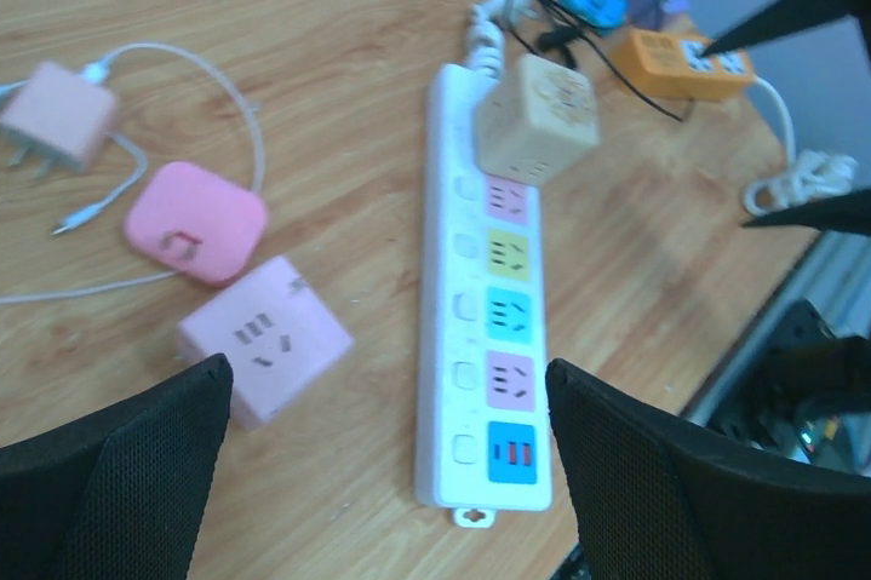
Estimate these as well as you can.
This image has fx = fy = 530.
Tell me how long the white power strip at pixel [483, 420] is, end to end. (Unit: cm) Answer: 31
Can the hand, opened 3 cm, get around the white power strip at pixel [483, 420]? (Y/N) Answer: N
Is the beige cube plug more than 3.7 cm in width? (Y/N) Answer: Y
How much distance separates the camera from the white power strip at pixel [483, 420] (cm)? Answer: 30
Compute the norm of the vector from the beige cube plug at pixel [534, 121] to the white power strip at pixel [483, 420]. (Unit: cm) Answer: 18
